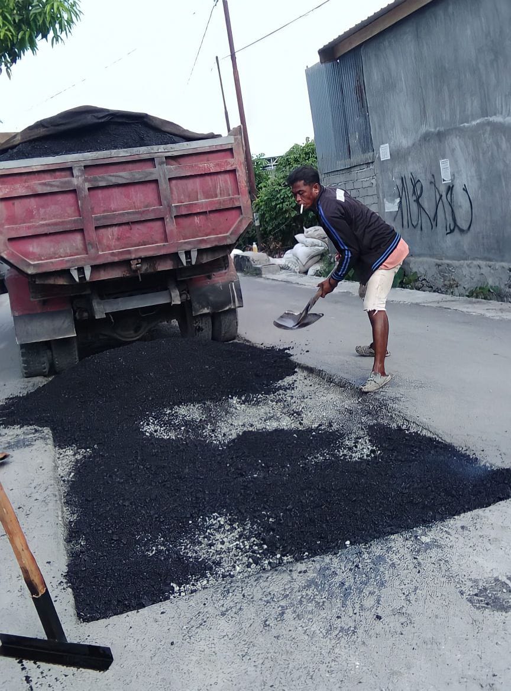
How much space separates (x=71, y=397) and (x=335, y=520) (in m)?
3.25

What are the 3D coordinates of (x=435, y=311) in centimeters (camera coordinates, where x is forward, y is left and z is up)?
(825, -229, 43)

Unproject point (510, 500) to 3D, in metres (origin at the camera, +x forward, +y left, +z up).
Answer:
(3.19, -1.25, -0.76)

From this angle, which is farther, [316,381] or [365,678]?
[316,381]

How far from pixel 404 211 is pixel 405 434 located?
23.4ft

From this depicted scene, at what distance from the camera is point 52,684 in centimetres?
232

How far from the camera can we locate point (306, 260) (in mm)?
14797

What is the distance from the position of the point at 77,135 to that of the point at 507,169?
16.9 feet

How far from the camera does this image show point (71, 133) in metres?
6.51

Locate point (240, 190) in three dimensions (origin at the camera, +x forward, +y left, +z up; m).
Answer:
(6.25, 0.15, 1.49)

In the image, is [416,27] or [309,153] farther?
[309,153]

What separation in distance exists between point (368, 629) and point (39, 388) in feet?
15.1

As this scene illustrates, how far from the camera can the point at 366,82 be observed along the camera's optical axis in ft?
35.6

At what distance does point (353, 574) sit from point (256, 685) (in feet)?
2.34

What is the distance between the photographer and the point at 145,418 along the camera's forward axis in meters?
5.07

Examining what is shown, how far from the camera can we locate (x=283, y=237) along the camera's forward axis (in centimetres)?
1947

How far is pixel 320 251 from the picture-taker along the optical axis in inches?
583

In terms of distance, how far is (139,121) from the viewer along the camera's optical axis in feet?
22.3

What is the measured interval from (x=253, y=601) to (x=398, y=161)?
9028 millimetres

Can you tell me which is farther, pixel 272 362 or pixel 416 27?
pixel 416 27

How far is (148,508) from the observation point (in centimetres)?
351

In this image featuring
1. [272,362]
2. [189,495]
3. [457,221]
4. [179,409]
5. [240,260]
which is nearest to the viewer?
[189,495]

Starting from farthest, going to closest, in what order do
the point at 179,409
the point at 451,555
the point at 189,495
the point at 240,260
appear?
1. the point at 240,260
2. the point at 179,409
3. the point at 189,495
4. the point at 451,555
